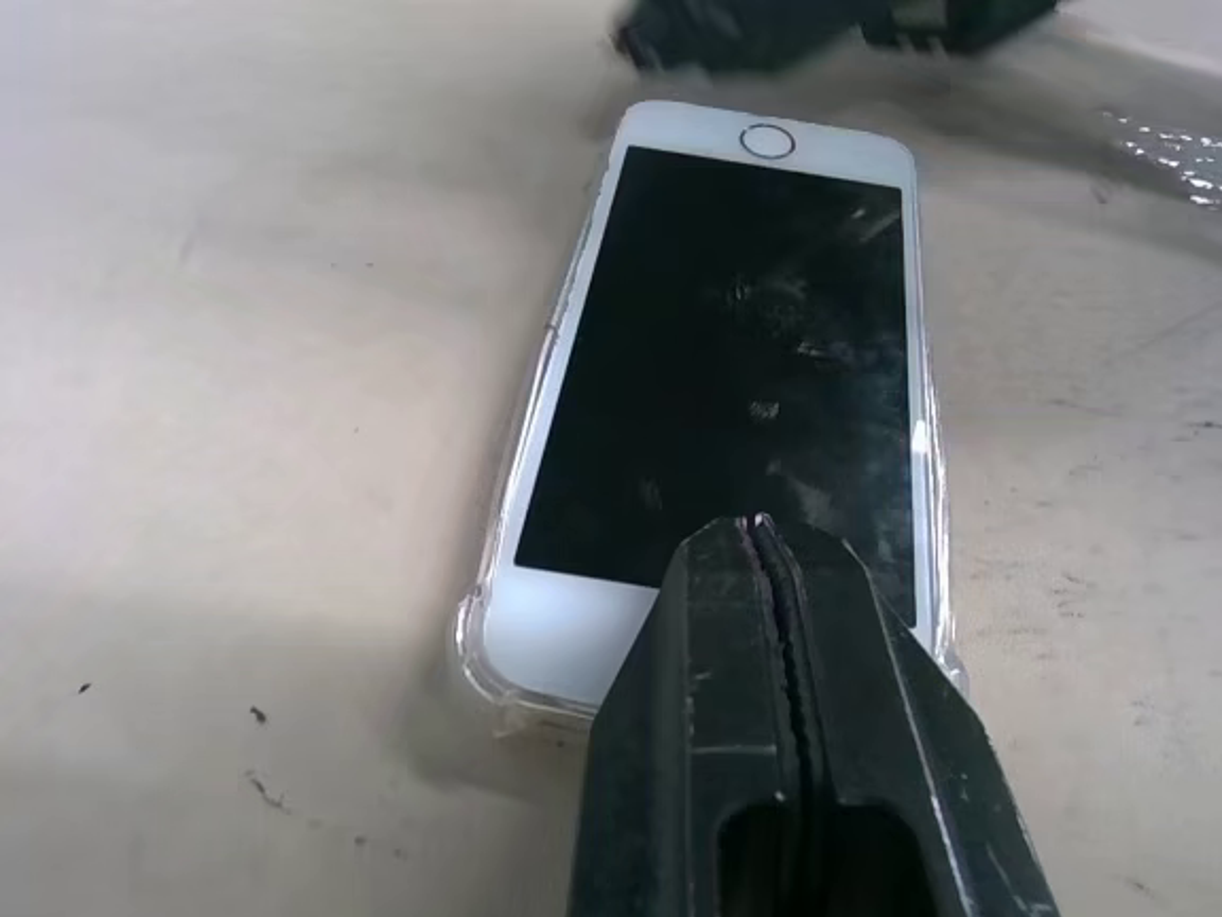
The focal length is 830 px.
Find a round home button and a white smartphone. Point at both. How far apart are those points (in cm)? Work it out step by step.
Round home button: pixel (771, 143), depth ~ 16.1 cm
White smartphone: pixel (732, 370), depth ~ 12.7 cm
Difference across the image ~ 5.2 cm
Depth difference = 16.1 - 12.7 = 3.4 cm
Straight-line distance = sqrt(difference across the image**2 + depth difference**2) = sqrt(5.2**2 + 3.4**2) = 6.2 cm
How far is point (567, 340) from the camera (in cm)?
12.5
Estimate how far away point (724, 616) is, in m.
0.074
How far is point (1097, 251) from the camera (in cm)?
16.5
